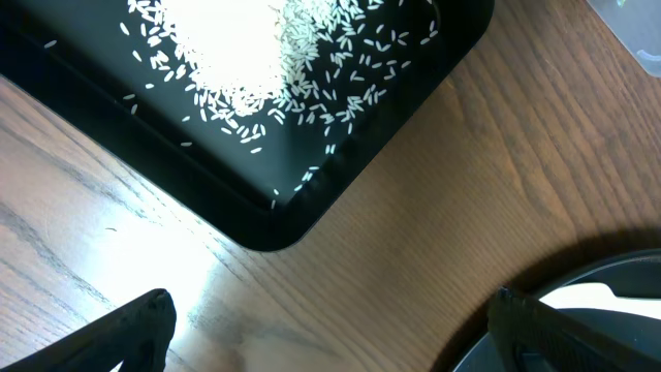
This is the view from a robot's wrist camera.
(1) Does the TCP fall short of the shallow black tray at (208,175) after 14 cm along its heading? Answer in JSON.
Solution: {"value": false}
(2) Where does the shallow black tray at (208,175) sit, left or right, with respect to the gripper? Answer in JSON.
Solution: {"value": "left"}
